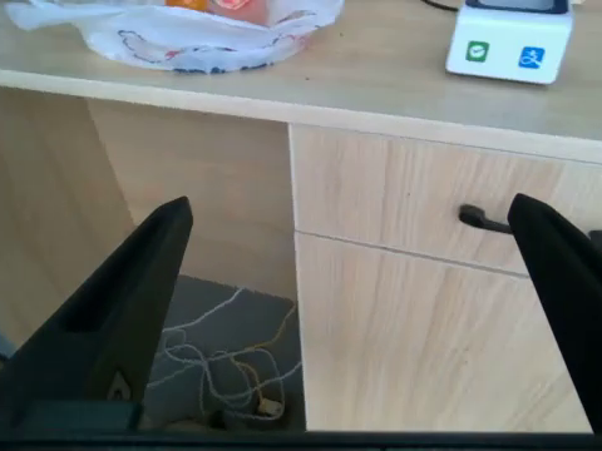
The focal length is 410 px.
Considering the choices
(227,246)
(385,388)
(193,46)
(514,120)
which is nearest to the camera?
(514,120)

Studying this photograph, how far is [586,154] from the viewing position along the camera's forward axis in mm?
304

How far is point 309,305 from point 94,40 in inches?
15.13

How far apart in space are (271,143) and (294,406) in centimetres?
72.0

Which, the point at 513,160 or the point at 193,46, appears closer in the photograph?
the point at 513,160

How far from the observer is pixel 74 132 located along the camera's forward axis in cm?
107.8

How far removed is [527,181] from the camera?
1.104 feet

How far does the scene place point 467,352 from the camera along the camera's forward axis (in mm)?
531

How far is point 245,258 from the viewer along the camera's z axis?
4.219 feet

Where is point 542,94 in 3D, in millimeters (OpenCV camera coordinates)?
(218, -119, 355)

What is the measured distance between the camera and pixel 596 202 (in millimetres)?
332

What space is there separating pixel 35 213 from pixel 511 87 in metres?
1.083

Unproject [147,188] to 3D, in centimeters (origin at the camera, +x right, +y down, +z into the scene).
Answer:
(-44.8, -11.0, 121.9)

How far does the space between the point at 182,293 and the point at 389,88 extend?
1.205m

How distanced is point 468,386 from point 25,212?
1.035 m

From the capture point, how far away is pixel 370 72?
404 mm

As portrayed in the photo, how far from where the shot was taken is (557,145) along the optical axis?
0.308 m

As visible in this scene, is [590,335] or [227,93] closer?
[590,335]

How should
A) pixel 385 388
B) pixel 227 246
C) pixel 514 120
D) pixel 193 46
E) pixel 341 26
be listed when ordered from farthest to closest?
1. pixel 227 246
2. pixel 385 388
3. pixel 341 26
4. pixel 193 46
5. pixel 514 120

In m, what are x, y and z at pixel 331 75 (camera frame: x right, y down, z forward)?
(0.031, -0.148, 0.400)

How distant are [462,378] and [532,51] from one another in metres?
0.437

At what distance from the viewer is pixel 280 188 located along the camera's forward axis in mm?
1033

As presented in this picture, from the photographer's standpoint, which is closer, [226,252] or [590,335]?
[590,335]
